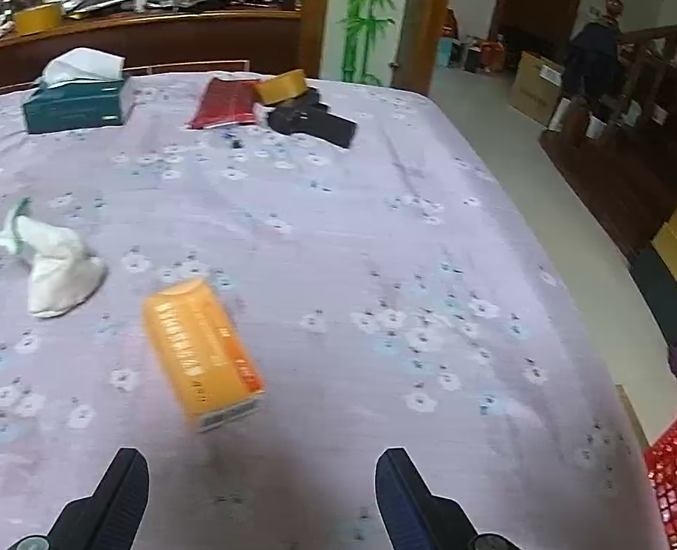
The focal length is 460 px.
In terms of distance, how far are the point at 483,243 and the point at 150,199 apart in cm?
33.3

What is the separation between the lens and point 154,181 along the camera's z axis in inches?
17.41

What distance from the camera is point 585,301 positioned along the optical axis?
66.49 inches

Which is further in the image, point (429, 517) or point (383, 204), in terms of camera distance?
point (383, 204)

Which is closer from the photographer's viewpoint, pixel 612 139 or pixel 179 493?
pixel 179 493

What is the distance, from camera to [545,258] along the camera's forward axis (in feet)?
1.464

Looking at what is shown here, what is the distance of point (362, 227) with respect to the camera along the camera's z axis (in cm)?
43.1

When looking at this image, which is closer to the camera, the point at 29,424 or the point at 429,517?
the point at 429,517

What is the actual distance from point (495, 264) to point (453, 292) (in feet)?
0.231

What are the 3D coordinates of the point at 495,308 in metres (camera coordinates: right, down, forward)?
(0.137, 0.025, 0.379)

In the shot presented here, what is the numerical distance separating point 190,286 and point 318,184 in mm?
217

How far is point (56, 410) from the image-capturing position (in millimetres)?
241

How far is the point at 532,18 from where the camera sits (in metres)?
3.852

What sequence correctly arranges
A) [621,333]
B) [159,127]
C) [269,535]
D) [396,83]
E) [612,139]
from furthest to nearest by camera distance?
[612,139]
[621,333]
[396,83]
[159,127]
[269,535]

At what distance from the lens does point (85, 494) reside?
206mm

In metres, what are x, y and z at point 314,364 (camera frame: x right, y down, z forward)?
(-0.016, 0.061, 0.305)

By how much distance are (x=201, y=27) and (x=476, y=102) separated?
289.1cm

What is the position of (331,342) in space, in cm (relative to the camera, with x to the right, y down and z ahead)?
(-0.5, 4.8, 32.2)

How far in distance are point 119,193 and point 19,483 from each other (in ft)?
1.005

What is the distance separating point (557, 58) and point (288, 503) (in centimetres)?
482.8

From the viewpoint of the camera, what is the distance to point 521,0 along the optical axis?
3.749 m

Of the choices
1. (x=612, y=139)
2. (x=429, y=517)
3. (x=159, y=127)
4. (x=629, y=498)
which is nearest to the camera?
(x=429, y=517)

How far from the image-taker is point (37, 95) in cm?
48.9
